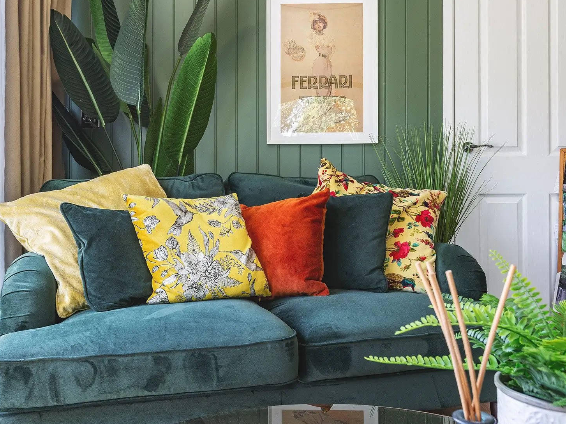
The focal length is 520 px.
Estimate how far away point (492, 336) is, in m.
0.548
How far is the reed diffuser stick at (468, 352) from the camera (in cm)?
55.9
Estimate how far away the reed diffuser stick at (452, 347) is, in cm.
55.8
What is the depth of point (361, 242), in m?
2.053
